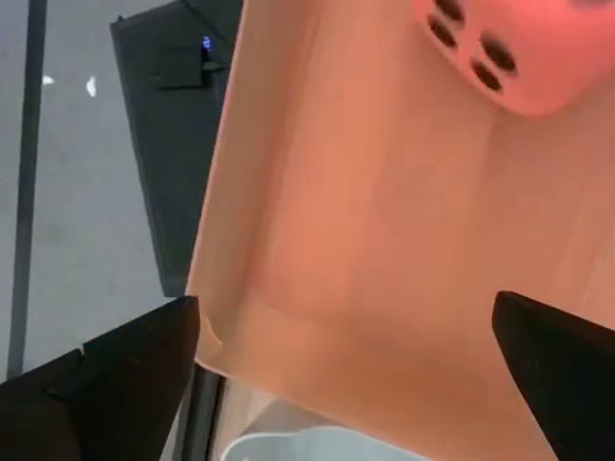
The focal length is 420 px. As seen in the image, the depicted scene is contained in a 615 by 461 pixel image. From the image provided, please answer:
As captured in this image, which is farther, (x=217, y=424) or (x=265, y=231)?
(x=217, y=424)

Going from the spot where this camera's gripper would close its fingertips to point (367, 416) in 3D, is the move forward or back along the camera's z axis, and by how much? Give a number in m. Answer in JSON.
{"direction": "forward", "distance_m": 0.080}

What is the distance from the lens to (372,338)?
0.236 metres

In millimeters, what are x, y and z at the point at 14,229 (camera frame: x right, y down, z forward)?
(-997, -2, 1398)

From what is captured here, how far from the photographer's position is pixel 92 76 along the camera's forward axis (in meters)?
1.206

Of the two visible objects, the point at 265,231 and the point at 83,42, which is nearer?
the point at 265,231

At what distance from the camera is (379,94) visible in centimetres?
21.7

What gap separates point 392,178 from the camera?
0.221 meters

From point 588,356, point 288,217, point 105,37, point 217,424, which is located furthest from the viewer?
point 105,37

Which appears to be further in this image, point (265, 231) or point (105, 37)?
point (105, 37)

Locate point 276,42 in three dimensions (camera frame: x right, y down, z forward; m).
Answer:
(-0.015, -0.089, 0.197)

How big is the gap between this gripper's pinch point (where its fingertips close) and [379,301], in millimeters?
128

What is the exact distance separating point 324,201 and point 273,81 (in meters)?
0.069

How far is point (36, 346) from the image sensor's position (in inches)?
57.27

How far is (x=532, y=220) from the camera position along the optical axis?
204 millimetres

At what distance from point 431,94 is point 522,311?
0.480 feet

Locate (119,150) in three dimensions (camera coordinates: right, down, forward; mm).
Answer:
(-554, -236, 1221)

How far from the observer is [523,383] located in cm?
9.3

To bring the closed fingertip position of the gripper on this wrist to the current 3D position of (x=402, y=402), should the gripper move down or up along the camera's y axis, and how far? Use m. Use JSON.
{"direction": "down", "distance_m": 0.066}

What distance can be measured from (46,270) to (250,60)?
1493 millimetres

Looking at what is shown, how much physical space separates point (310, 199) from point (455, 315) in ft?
0.331

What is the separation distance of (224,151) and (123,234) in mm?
1206

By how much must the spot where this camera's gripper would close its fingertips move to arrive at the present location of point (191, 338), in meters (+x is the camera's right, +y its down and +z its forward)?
(-0.038, 0.006, -0.008)

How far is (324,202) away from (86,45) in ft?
4.179

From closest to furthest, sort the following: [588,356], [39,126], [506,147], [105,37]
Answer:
1. [588,356]
2. [506,147]
3. [105,37]
4. [39,126]

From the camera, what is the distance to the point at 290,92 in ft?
0.741

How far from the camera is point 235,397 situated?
10.34 inches
